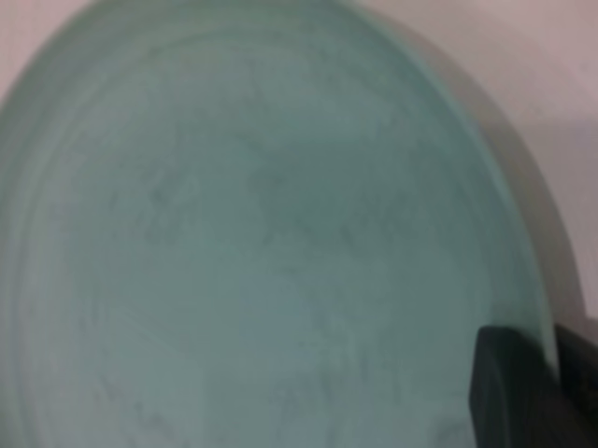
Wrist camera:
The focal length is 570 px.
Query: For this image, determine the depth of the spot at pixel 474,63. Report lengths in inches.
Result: Around 5.5in.
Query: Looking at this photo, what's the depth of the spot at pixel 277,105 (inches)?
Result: The depth is 6.3in.
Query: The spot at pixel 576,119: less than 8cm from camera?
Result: no
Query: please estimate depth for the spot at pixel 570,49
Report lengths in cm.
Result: 12.8cm.
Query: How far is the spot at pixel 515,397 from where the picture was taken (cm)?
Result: Approximately 9.6cm.
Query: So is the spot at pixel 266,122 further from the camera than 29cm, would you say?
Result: no
